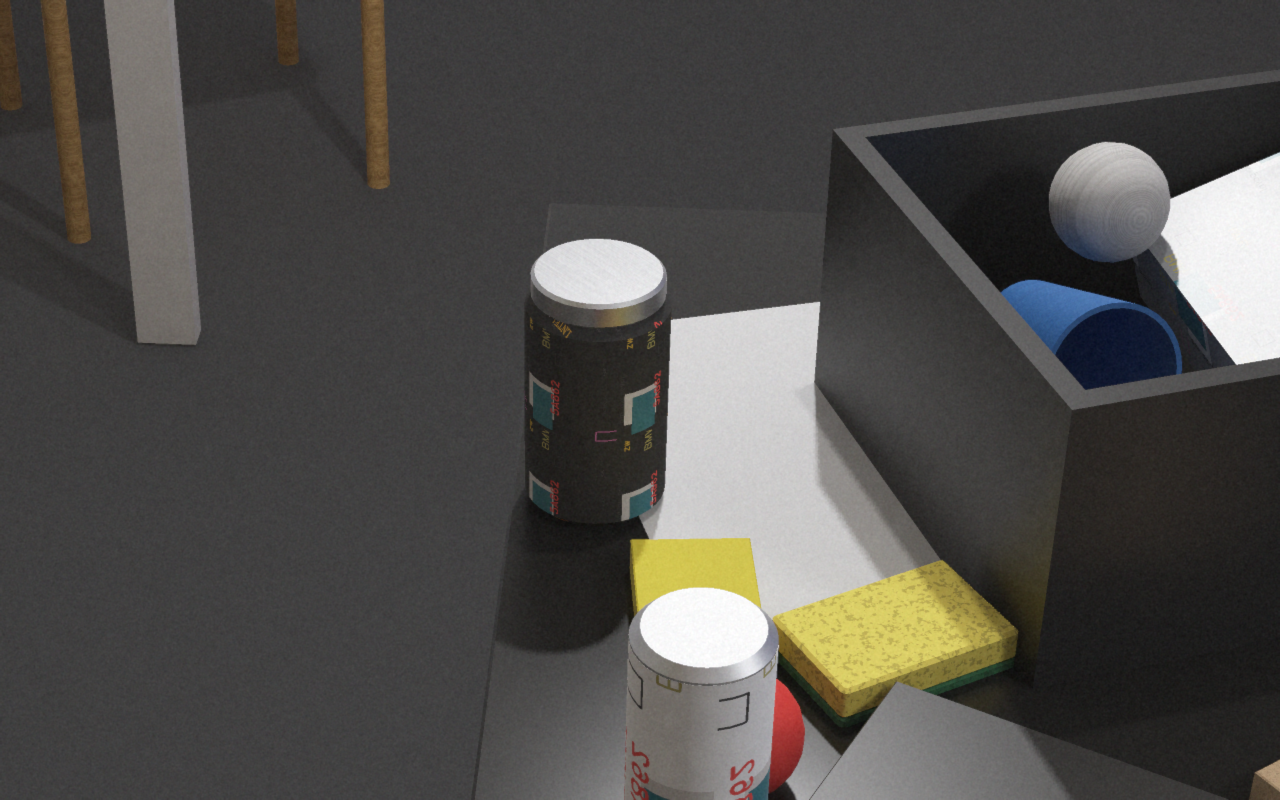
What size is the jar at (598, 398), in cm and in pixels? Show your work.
Actual span ≈ 15.6 cm
Edge pixels: (598, 239), (598, 525)
Span in the image = 525 − 239 = 286 px
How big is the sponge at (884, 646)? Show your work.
Actual span ≈ 11.2 cm
Edge pixels: (793, 677), (995, 609)
Span in the image = √((995 − 793)² + (677 − 609)²) = 213 px
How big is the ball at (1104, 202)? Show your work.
Actual span ≈ 6.5 cm
Edge pixels: (1049, 202), (1169, 202)
Span in the image = 1169 − 1049 = 120 px
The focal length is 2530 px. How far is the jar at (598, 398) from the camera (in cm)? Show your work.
Depth = focal length × actual span / span in the image = 2530 × 15.6 / 286 = 138.0 cm
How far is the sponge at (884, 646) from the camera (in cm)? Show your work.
Depth = focal length × actual span / span in the image = 2530 × 11.2 / 213 = 133.0 cm
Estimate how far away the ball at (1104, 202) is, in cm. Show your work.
Depth = focal length × actual span / span in the image = 2530 × 6.5 / 120 = 137.0 cm
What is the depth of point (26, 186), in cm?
315.9
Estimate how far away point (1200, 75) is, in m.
3.51
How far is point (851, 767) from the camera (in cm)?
119.8
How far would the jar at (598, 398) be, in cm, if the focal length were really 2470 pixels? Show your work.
Depth = focal length × actual span / span in the image = 2470 × 15.6 / 286 = 134.7 cm
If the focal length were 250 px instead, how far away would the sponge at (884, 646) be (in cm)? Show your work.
Depth = focal length × actual span / span in the image = 250 × 11.2 / 213 = 13.1 cm
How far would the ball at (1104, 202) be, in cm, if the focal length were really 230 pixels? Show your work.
Depth = focal length × actual span / span in the image = 230 × 6.5 / 120 = 12.5 cm
